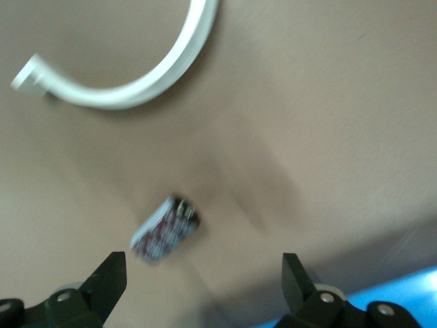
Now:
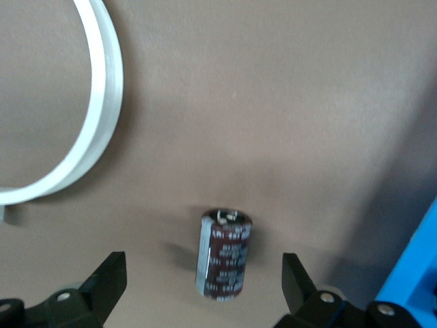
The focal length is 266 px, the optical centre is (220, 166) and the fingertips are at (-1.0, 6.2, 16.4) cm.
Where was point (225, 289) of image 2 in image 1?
[147, 257]
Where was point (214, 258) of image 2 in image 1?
[154, 232]
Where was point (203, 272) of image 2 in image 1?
[141, 235]
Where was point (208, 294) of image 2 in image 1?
[134, 251]
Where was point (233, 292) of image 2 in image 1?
[150, 264]
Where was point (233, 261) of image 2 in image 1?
[164, 244]
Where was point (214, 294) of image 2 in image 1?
[137, 253]
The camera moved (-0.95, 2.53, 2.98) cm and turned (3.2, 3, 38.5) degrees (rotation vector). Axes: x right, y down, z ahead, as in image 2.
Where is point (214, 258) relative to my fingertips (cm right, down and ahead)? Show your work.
In image 1: (154, 232)
Lens distortion: small
Without the rotation = (154, 232) rotated by (-3.2, -3, -38.5) degrees = (201, 280)
Parallax in y = 280 - 258 = 22 px
Pixels from centre = 280 - 166 = 114 px
Depth = (focal length × move down - pixels from centre × move ahead) / parallax = (266 × 2.53 - 114 × 2.98) / 22 = (672.98 - 339.72) / 22 = 333.26 / 22 = 15.1 cm
Right of the camera = (x - centre x) × depth / focal length = (214 - 220) × 15.1 / 266 = -0.3 cm
Down from the camera = (y - centre y) × depth / focal length = (258 - 166) × 15.1 / 266 = 5.2 cm
From the fingertips = (right, down, depth) - fingertips = (-0.3, 5.2, 15.1) - (-1.0, 6.2, 16.4) = (0.7, -1.0, -1.3) cm
Would the fingertips close on that exact spot? maybe
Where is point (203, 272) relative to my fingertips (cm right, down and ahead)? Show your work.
In image 1: (141, 235)
Lens distortion: small
Without the rotation = (141, 235) rotated by (-3.2, -3, -38.5) degrees = (192, 291)
Parallax in y = 291 - 272 = 19 px
Pixels from centre = 291 - 166 = 125 px
Depth = (focal length × move down - pixels from centre × move ahead) / parallax = (266 × 2.53 - 125 × 2.98) / 19 = (672.98 - 372.5) / 19 = 300.48 / 19 = 15.8 cm
Right of the camera = (x - centre x) × depth / focal length = (203 - 220) × 15.8 / 266 = -1.0 cm
Down from the camera = (y - centre y) × depth / focal length = (272 - 166) × 15.8 / 266 = 6.3 cm
From the fingertips = (right, down, depth) - fingertips = (-1.0, 6.3, 15.8) - (-1.0, 6.2, 16.4) = (0.0, 0.1, -0.6) cm
Would the fingertips close on that exact spot? yes
